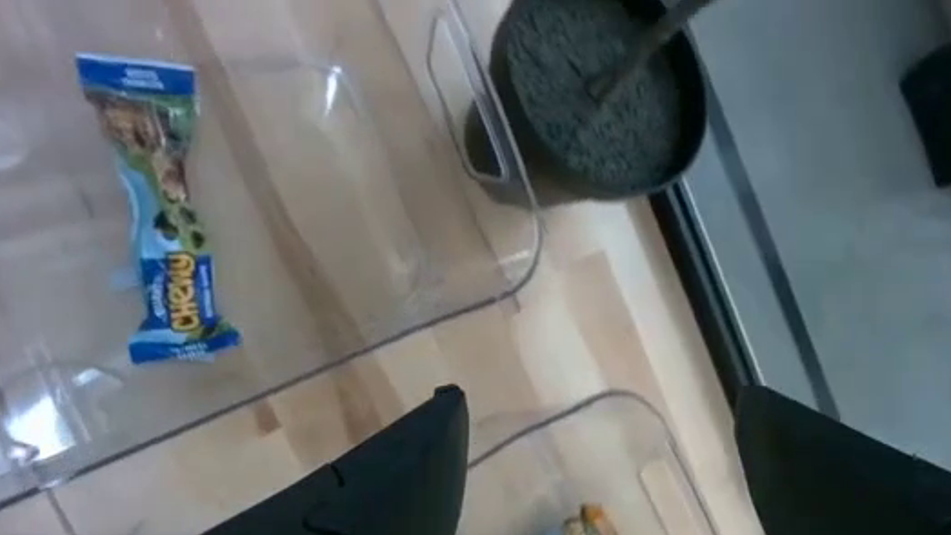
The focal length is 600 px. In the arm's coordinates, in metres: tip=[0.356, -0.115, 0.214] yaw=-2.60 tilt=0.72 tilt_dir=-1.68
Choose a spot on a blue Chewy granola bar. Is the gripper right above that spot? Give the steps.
Blue Chewy granola bar: at (140, 91)
Spot straight below the gripper: (377, 430)
Gap right in the image ~ -0.115 m
Gap up in the image ~ 0.141 m
Image right, in the arm's axes = (cos(yaw), sin(yaw)) = (cos(-2.60), sin(-2.60)) = (-0.857, -0.516)
Image up, in the arm's axes = (-sin(yaw), cos(yaw)) = (0.516, -0.857)
Move = gap right * image right + gap up * image up = -0.115 * (-0.857, -0.516) + 0.141 * (0.516, -0.857) = (0.171, -0.061) m
Goal = tip + move = (0.356, -0.115) + (0.171, -0.061) = (0.527, -0.176) m
Distance to move = sqrt(0.171**2 + (-0.061)**2) = 0.182 m
Lined up (within 0.02 m)? 0.182 >= 0.02, so no
